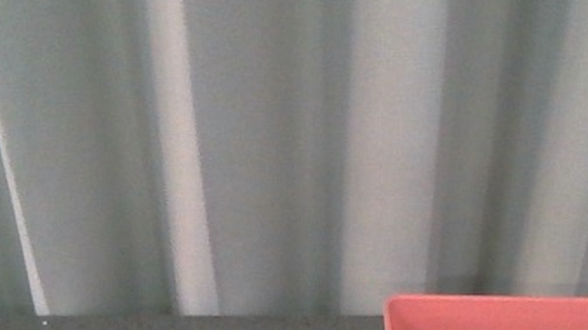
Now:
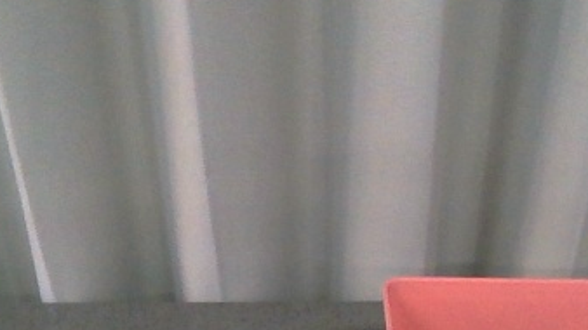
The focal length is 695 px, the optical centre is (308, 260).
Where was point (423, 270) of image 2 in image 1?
[425, 284]
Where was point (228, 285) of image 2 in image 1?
[226, 298]
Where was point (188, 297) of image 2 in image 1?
[185, 311]
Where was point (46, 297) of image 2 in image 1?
[40, 310]
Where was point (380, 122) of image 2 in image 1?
[381, 134]
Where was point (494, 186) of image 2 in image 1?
[498, 199]
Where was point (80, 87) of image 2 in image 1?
[75, 97]
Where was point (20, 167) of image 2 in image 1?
[12, 178]
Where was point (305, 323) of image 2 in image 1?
out of view
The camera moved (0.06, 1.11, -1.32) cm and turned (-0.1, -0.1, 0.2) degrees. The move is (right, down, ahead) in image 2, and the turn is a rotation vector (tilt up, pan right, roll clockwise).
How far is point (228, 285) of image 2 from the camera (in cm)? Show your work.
Same point in image 1: (226, 298)
Lens distortion: small
Without the rotation = (226, 298) rotated by (0.1, 0.1, -0.2) degrees = (227, 297)
Disparity in y = 297 − 285 = 12 px
Pixels from centre = 297 − 260 = 37 px
Depth = (focal length × move down − pixels from centre × move ahead) ÷ disparity = (695 × 1.11 − 37 × (-1.32)) ÷ 12 = (771.45 − (-48.84)) ÷ 12 = 820.29 ÷ 12 = 68.4 cm
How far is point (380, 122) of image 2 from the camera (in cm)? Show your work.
Same point in image 1: (381, 134)
Lens distortion: small
Without the rotation = (381, 134) rotated by (0.1, 0.1, -0.2) degrees = (382, 132)
Disparity in y = 132 − 122 = 10 px
Pixels from centre = 132 − 260 = -128 px
Depth = (focal length × move down − pixels from centre × move ahead) ÷ disparity = (695 × 1.11 − (-128) × (-1.32)) ÷ 10 = (771.45 − 168.96) ÷ 10 = 602.49 ÷ 10 = 60.2 cm
